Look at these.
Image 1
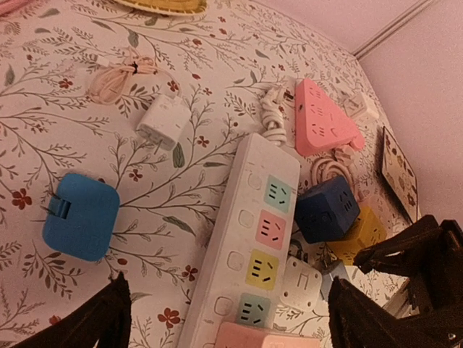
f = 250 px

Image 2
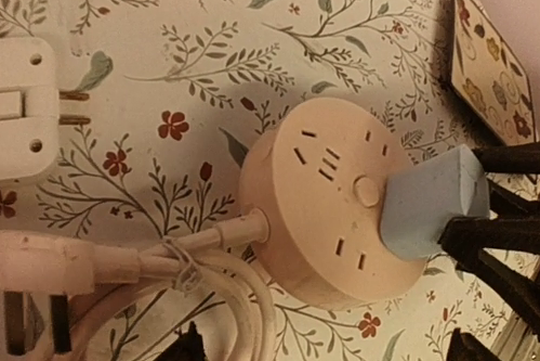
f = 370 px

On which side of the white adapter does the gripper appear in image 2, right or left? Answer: right
